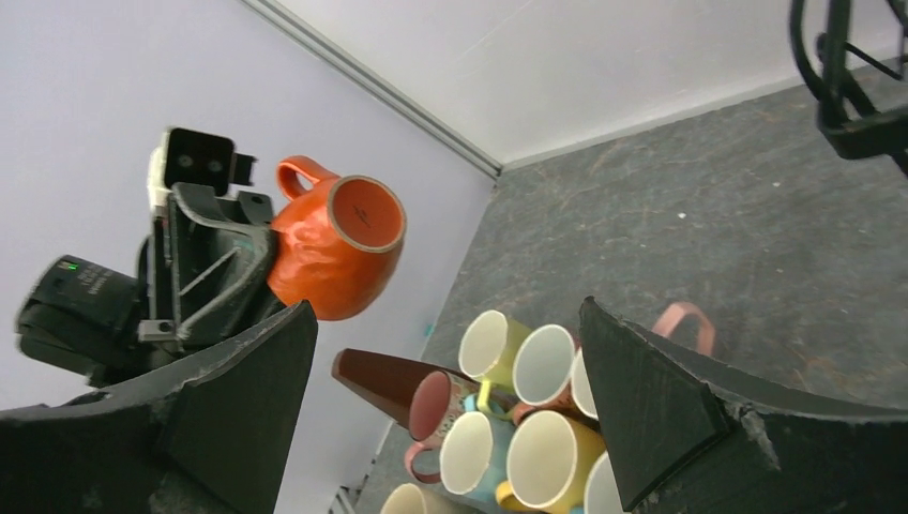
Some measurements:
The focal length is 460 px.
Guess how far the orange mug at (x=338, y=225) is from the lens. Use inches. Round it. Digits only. 7
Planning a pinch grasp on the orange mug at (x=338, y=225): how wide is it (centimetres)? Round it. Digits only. 6
